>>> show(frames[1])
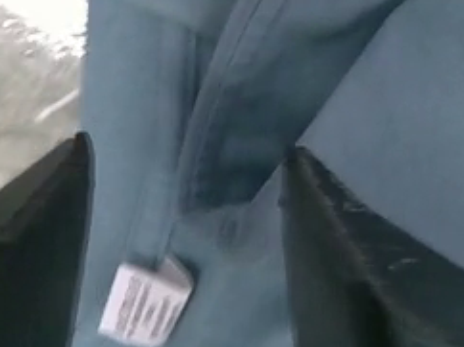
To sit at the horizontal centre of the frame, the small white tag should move right.
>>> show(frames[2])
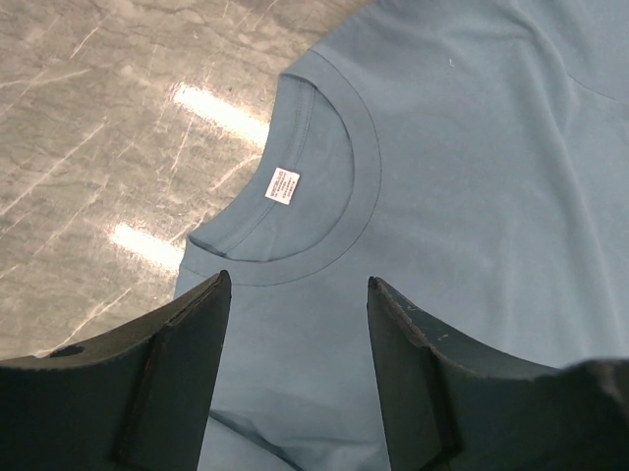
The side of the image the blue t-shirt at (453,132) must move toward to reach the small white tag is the left.
